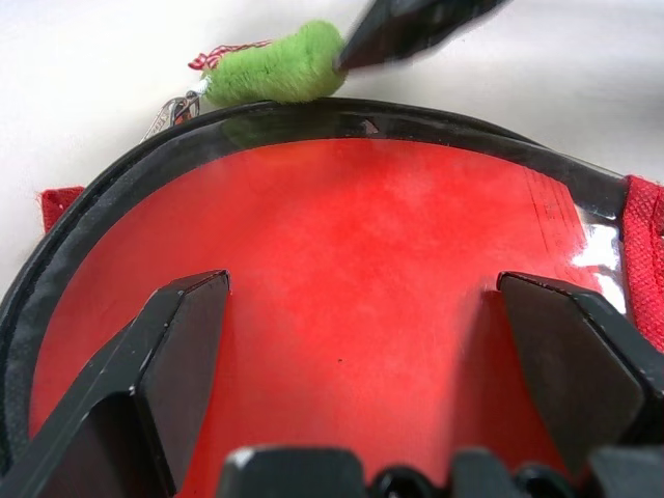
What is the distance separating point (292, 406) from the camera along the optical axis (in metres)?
0.090

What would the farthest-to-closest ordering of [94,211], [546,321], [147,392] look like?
[94,211] → [546,321] → [147,392]

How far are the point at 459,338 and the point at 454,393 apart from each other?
0.014m

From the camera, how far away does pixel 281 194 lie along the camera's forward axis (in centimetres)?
12.5

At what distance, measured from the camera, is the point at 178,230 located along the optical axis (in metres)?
0.115

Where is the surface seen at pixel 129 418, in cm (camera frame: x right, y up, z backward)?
(-2.9, -2.4, -5.8)

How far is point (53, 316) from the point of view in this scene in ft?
0.320

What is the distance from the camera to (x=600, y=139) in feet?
0.495

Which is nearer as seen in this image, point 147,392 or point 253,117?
point 147,392

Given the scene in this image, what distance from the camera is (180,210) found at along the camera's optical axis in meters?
0.119

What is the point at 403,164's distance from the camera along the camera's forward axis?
132mm

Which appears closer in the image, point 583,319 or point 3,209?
point 583,319

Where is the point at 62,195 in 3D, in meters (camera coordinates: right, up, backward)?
(-0.078, 0.016, -0.117)

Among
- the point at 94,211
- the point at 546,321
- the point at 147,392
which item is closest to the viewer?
the point at 147,392

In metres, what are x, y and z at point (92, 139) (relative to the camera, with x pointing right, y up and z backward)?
(-0.087, 0.040, -0.147)

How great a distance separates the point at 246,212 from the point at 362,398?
0.062 meters

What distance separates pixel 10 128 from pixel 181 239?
0.092 meters

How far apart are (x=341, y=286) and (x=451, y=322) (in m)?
0.029

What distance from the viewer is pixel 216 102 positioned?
15.0 centimetres

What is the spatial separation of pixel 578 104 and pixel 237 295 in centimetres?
15.2

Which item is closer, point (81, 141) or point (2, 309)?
point (2, 309)

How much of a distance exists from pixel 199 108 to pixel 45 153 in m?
0.056

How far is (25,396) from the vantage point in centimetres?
8.6
